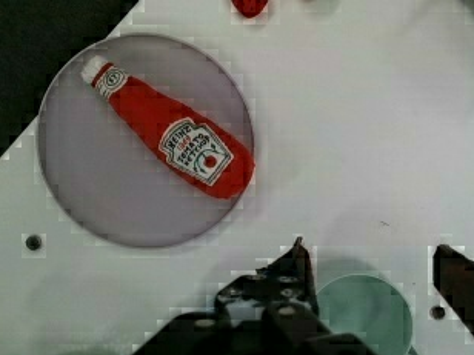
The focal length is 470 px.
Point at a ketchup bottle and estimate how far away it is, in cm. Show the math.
Position in the image: (202, 152)
Opposite edges: (149, 147), (182, 103)
Span in pixels = √((182 - 149)² + (147 - 103)²) = 55 px
Real span ≈ 6.2 cm
Distance = focal length · real span / span in pixels = 470 · 6.2 / 55 = 53.0 cm
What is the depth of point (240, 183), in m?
0.54
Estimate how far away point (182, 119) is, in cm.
52.6
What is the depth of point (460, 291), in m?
0.15
